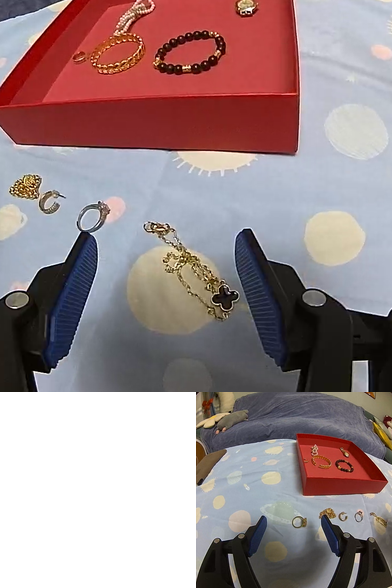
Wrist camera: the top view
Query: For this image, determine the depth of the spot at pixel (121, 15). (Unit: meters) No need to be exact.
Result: The camera is 0.34 m from the spot at pixel (121, 15).
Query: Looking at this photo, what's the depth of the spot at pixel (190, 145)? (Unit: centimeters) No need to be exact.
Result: Looks like 21 cm.
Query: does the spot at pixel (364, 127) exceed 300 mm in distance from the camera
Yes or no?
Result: no
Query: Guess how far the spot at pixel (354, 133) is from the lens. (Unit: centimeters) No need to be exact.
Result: It's roughly 20 cm from the lens.
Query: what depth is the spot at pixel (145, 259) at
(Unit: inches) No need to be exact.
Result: The camera is 7 in from the spot at pixel (145, 259).
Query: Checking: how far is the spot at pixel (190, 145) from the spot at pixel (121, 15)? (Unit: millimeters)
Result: Straight line: 243 mm.
